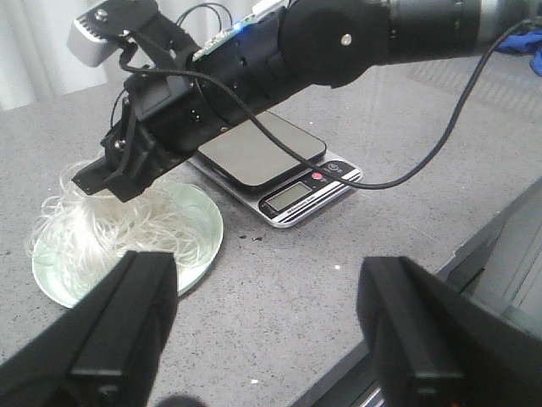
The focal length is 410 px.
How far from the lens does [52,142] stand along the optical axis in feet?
1.98

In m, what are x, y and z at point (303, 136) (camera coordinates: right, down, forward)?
(0.042, -0.063, 0.543)

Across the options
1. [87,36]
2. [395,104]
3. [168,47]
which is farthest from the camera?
[395,104]

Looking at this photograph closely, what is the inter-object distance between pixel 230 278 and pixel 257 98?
0.19 m

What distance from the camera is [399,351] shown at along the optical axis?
3.21 inches

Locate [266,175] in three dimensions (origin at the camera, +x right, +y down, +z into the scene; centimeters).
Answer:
(-0.6, -1.0, 47.6)

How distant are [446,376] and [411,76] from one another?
78.0 cm

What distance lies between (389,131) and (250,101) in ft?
1.25

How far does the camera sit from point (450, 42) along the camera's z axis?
0.26 m

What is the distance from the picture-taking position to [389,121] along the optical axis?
648mm

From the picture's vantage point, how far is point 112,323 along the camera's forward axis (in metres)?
0.08

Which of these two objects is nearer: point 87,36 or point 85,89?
point 87,36

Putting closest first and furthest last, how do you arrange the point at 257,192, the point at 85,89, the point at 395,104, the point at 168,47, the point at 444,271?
the point at 168,47, the point at 444,271, the point at 257,192, the point at 395,104, the point at 85,89

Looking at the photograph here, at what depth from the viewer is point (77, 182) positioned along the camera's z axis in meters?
0.33

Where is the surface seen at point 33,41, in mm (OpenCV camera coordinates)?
(-394, -236, 693)

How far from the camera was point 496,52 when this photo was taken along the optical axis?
88.0 cm

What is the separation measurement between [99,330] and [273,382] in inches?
10.94

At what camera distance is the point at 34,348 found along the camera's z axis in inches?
2.86

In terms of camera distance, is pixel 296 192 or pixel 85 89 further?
pixel 85 89

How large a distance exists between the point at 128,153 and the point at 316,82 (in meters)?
0.14

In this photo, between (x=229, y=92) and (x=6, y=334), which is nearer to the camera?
(x=229, y=92)

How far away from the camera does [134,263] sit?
10.1cm

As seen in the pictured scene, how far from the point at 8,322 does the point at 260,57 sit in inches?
12.42
